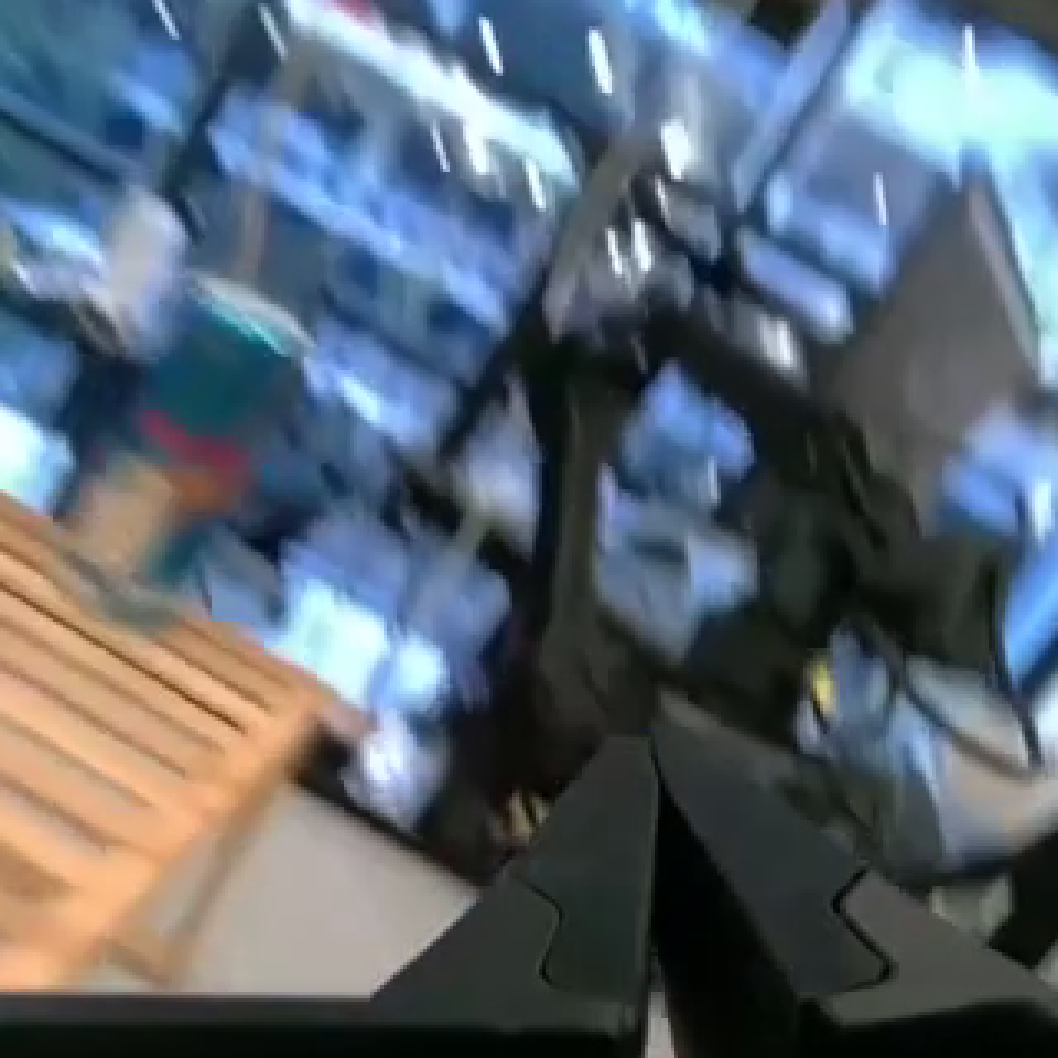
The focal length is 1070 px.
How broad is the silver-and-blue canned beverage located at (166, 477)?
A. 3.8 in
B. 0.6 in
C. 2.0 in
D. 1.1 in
C
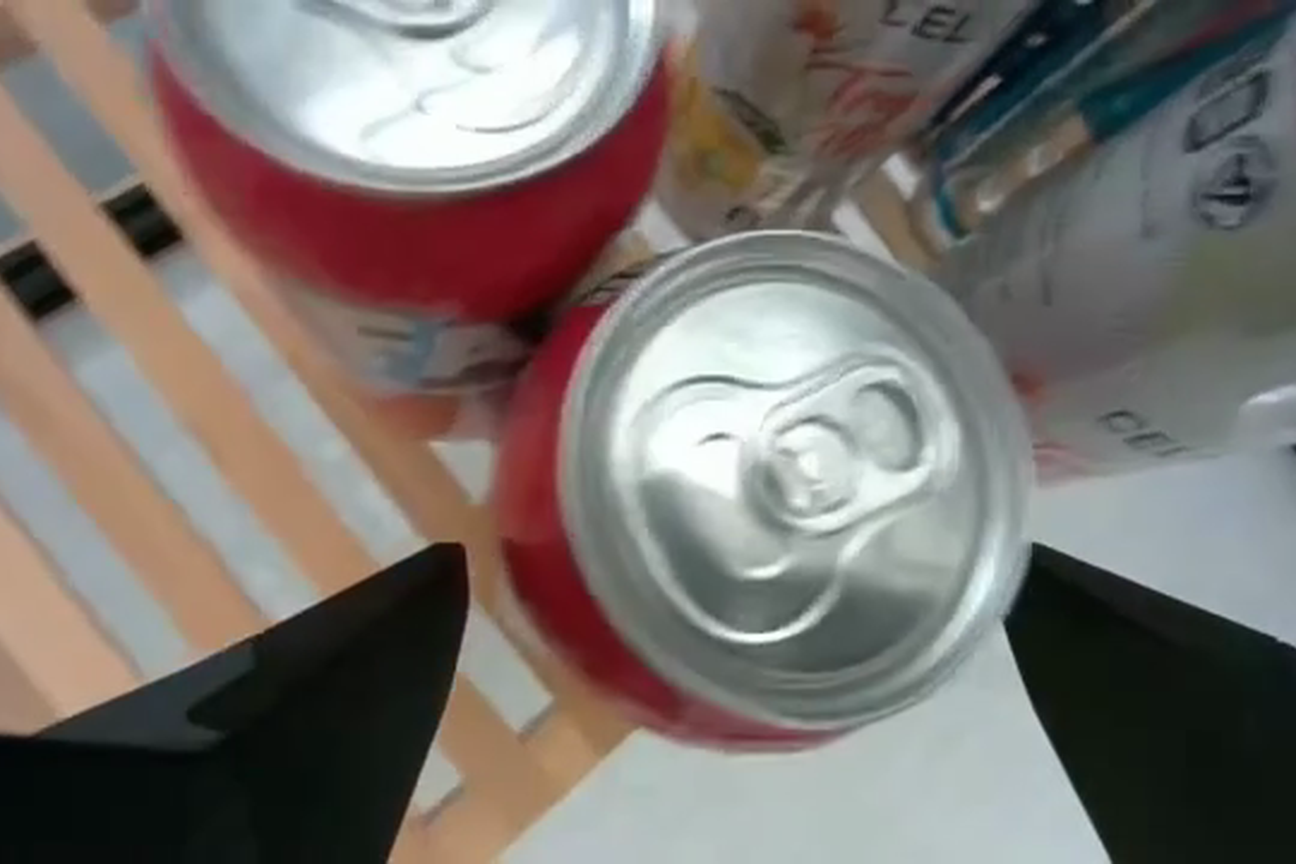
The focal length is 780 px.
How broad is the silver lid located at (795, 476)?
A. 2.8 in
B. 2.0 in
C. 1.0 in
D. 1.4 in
B
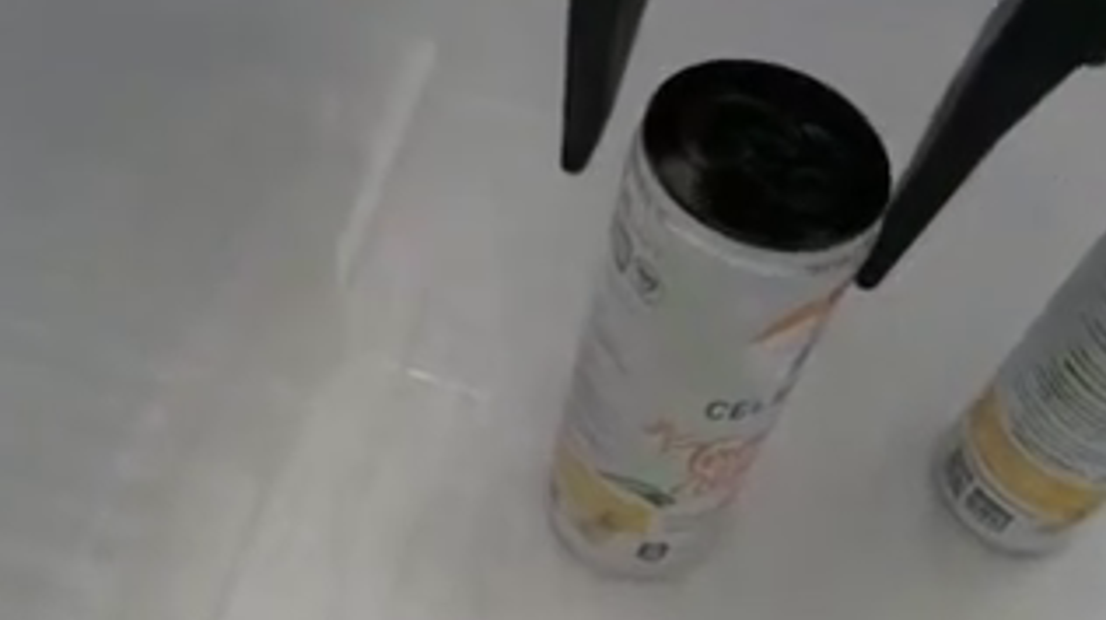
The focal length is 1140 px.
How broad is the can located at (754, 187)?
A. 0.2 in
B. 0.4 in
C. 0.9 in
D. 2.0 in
D
